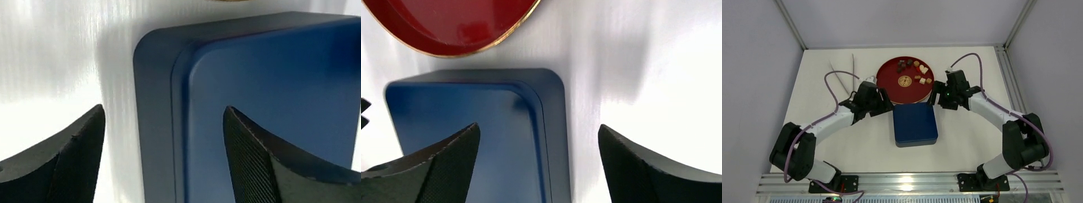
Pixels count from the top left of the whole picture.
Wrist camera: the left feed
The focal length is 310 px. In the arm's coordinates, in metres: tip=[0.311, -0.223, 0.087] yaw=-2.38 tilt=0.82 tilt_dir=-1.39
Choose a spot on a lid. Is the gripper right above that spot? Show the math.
Lid: pixel (271, 91)
Going straight down, the gripper lands at: (112, 84)
Gap right in the image ≈ 0.077 m
Gap up in the image ≈ 0.001 m
Image right, in the arm's axes = (cos(yaw), sin(yaw)) = (cos(-2.38), sin(-2.38)) = (-0.724, -0.690)
Image up, in the arm's axes = (-sin(yaw), cos(yaw)) = (0.690, -0.724)
Move = gap right × image right + gap up × image up = 0.077 × (-0.724, -0.690) + 0.001 × (0.690, -0.724) = (-0.055, -0.054) m
Goal = tip + move = (0.311, -0.223) + (-0.055, -0.054) = (0.256, -0.277) m
Length of the move = √((-0.055)² + (-0.054)²) = 0.077 m
Lined up (within 0.02 m)? 0.077 ≥ 0.02, so no
